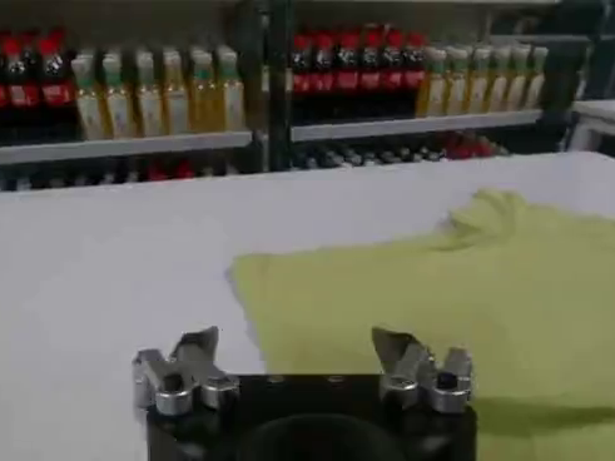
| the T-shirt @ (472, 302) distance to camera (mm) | 395 |
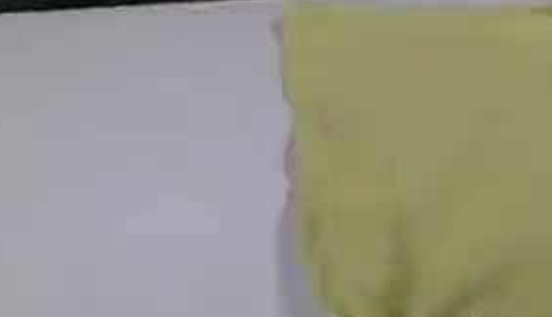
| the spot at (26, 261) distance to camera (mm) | 265 |
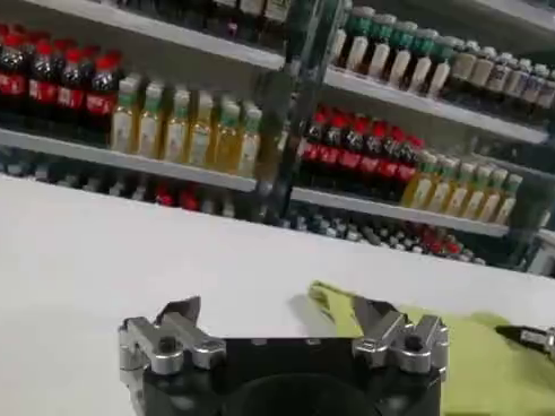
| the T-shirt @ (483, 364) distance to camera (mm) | 396 |
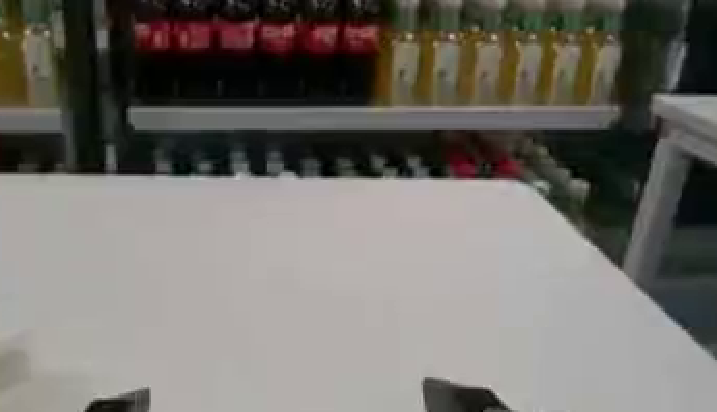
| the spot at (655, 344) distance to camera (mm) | 476 |
